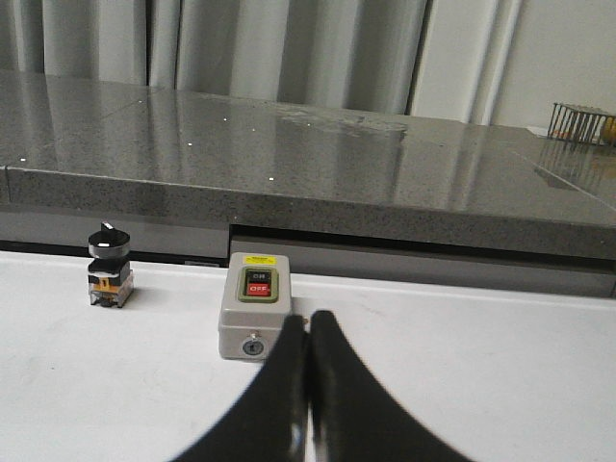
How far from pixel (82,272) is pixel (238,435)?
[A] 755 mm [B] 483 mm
[B] 483 mm
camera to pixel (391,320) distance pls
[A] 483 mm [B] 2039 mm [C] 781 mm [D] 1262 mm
[A] 483 mm
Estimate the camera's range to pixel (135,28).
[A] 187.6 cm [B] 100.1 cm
[B] 100.1 cm
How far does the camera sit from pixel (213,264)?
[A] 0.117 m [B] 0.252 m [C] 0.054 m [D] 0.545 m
[D] 0.545 m
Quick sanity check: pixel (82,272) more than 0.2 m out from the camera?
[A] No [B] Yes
[B] Yes
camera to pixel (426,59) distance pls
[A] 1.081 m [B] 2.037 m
[A] 1.081 m
